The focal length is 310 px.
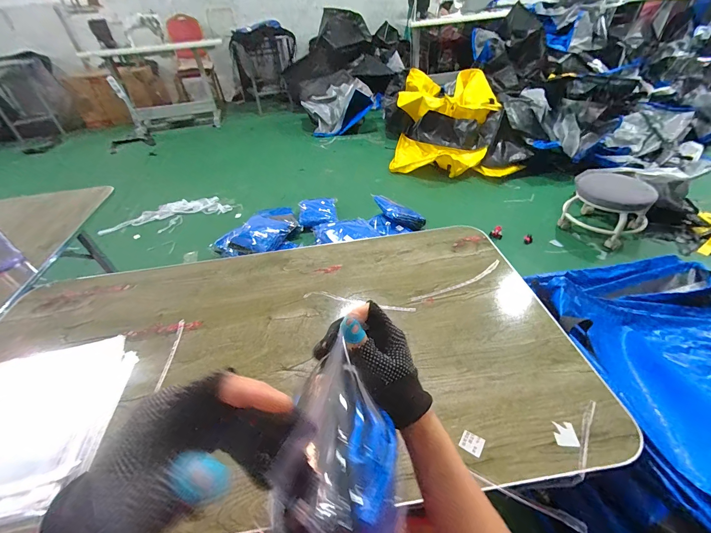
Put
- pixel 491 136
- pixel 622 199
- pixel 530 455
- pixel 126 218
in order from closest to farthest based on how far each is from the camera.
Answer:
1. pixel 530 455
2. pixel 622 199
3. pixel 126 218
4. pixel 491 136

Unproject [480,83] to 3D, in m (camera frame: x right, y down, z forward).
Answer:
(0.919, -1.340, 2.286)

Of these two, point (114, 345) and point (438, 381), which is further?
point (114, 345)

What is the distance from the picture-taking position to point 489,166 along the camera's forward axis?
2.096 m

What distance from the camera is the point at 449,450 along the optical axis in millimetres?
292

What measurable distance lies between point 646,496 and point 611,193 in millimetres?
1473

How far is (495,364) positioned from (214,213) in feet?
5.928

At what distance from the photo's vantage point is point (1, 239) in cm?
86.7

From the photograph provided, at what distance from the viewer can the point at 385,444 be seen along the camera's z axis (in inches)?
9.77

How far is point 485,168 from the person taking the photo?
6.816ft

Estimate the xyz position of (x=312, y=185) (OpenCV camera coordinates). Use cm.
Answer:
(-28.2, -53.4, 205.2)

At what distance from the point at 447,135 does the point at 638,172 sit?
1098mm

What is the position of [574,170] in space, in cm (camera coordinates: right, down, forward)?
(125.9, -55.1, 179.9)

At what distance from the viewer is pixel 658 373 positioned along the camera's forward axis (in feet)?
1.877

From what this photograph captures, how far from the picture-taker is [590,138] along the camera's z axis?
1864mm

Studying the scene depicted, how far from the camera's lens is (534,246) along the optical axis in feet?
4.917

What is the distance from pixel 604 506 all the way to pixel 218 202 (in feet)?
6.919

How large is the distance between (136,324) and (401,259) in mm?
605

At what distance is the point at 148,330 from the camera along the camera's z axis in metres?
0.656

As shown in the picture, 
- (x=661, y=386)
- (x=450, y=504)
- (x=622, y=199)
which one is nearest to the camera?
(x=450, y=504)

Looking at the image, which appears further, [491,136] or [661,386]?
[491,136]

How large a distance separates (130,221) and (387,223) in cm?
146.2
